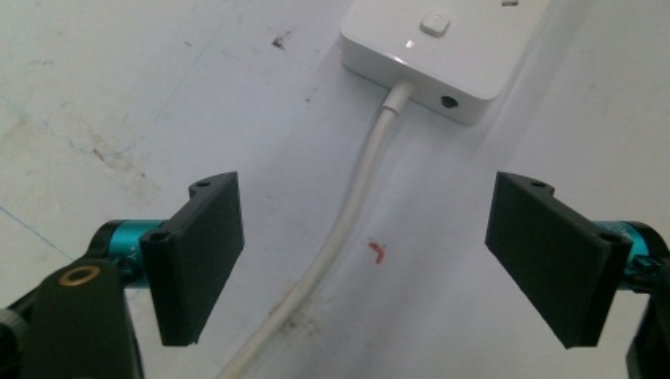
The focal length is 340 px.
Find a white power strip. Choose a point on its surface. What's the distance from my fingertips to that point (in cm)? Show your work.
Where the fingertips would meet: pixel (364, 212), depth ~ 11.4 cm
White power strip: pixel (447, 43), depth ~ 16.5 cm
Forward = object depth - fingertip depth = 16.5 - 11.4 = 5.1 cm
Right of the fingertips ~ 4.5 cm
Down from the fingertips ~ -7.8 cm
Total distance = sqrt(forward**2 + right**2 + down**2) = sqrt(5.1**2 + 4.5**2 + (-7.8)**2) = 10.3 cm
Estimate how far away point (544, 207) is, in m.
0.085
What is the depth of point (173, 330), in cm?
7.5
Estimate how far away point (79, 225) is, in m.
0.195
